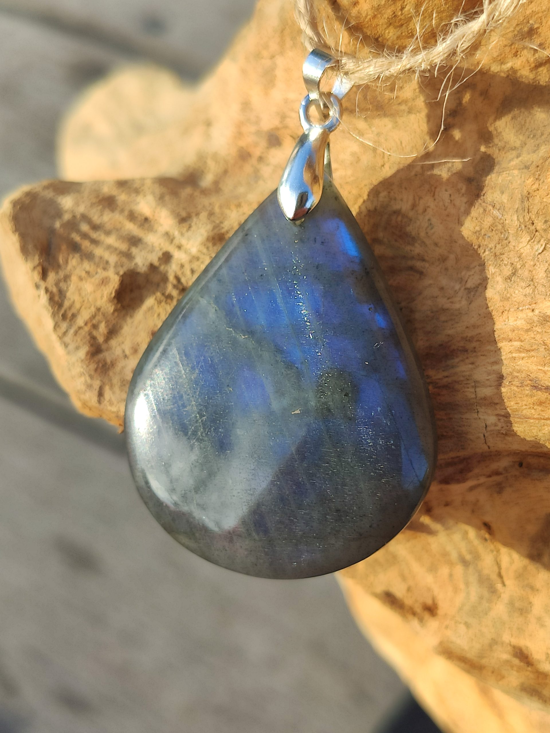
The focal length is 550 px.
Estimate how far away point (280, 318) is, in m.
0.066
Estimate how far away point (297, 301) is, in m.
0.066
